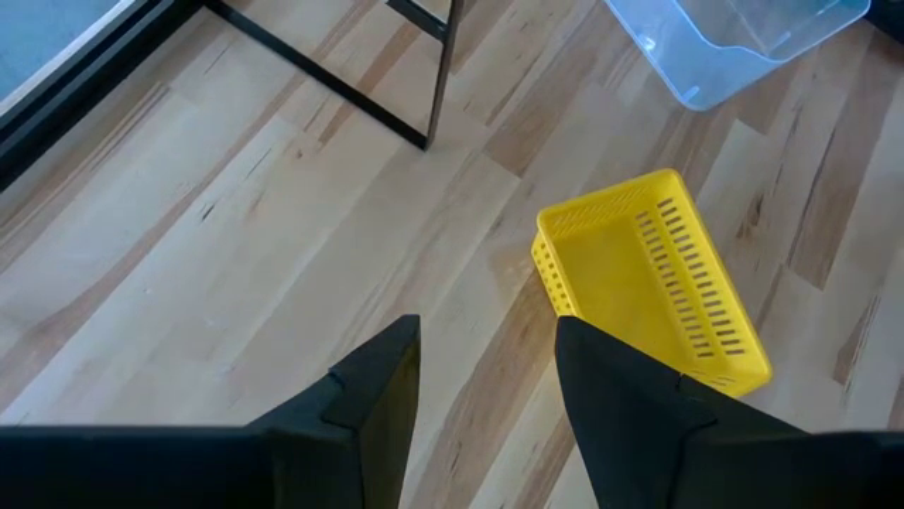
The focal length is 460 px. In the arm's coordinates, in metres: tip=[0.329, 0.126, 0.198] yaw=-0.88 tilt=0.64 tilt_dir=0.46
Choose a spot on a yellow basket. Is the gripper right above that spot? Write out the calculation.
Yellow basket: at (626, 256)
Where the gripper would land: (419, 370)
Offset right in the image ~ 0.161 m
Offset up in the image ~ 0.086 m
Image right, in the arm's axes = (cos(yaw), sin(yaw)) = (cos(-0.88), sin(-0.88)) = (0.637, -0.771)
Image up, in the arm's axes = (-sin(yaw), cos(yaw)) = (0.771, 0.637)
Move = offset right * image right + offset up * image up = 0.161 * (0.637, -0.771) + 0.086 * (0.771, 0.637) = (0.169, -0.069) m
Goal = tip + move = (0.329, 0.126) + (0.169, -0.069) = (0.498, 0.057) m
Length of the move = sqrt(0.169**2 + (-0.069)**2) = 0.183 m
Lined up (within 0.02 m)? 0.183 >= 0.02, so no
